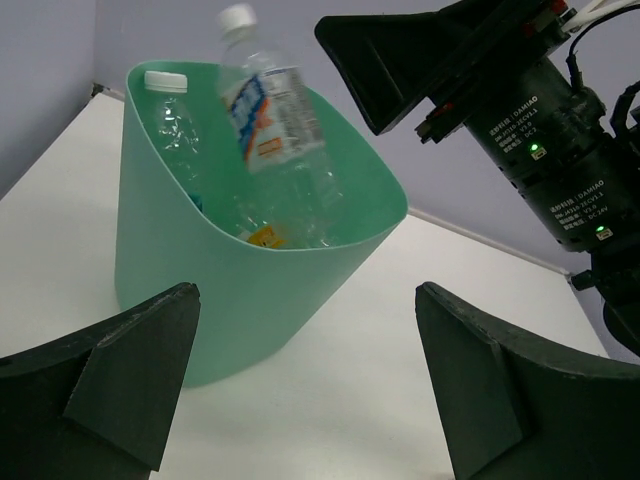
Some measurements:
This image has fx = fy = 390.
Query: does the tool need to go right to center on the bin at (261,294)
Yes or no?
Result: no
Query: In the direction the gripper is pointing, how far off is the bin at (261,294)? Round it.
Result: 6 cm ahead.
